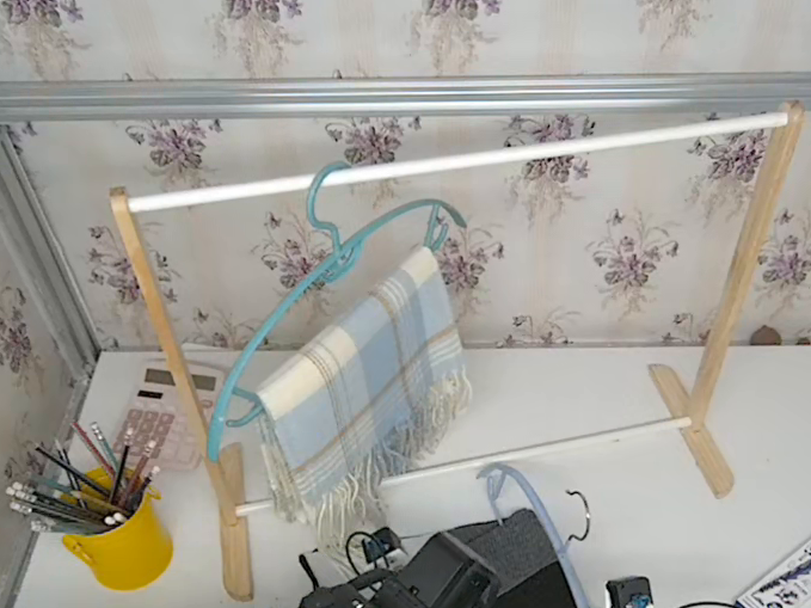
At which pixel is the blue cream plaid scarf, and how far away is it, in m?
(374, 404), 0.915 m
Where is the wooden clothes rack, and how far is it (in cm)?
(699, 424), 112.9 cm
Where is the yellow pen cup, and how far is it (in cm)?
(133, 553), 92.6 cm
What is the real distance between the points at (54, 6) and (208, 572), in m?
0.627
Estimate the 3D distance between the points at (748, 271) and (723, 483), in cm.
28.2
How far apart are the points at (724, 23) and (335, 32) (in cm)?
42.0
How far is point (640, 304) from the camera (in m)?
1.222
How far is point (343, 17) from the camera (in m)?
0.935
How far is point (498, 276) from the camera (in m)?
1.180
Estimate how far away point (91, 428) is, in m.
1.151
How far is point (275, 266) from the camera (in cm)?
117.0
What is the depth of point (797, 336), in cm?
127.1
